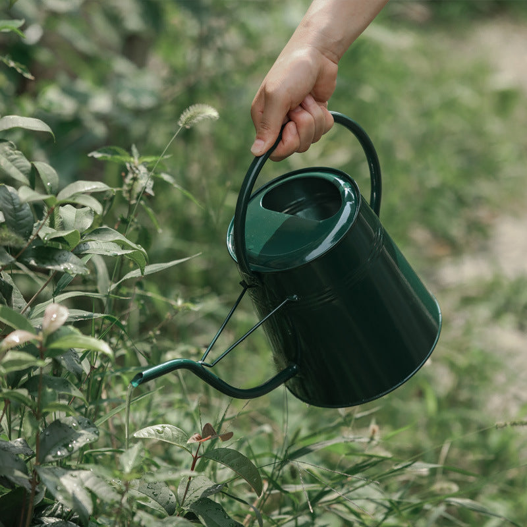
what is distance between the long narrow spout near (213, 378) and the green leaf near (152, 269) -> Around 167 millimetres
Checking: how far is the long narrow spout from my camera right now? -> Around 913 millimetres
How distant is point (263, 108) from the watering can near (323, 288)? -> Around 199 millimetres
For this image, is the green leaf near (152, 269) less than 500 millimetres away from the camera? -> No
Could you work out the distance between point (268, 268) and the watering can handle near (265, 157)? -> Around 109 millimetres
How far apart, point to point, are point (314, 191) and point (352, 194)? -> Around 75 millimetres
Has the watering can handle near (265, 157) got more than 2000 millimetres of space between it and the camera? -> No
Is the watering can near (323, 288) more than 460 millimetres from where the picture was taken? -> Yes
